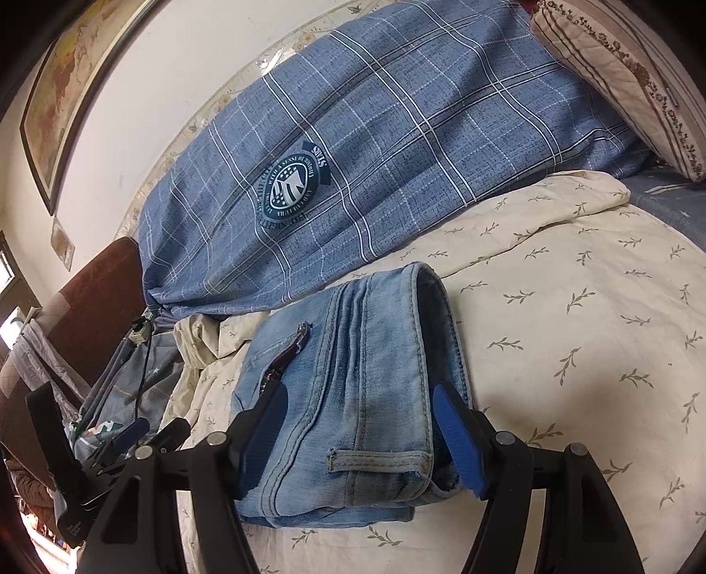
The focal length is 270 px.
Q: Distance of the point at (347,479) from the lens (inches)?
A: 4.6
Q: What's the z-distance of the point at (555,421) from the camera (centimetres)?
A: 11.9
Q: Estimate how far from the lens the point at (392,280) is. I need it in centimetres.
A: 18.7
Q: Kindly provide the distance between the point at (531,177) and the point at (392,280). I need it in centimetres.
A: 28.0
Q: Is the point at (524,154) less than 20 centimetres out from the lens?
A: no
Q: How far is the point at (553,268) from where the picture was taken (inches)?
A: 7.4
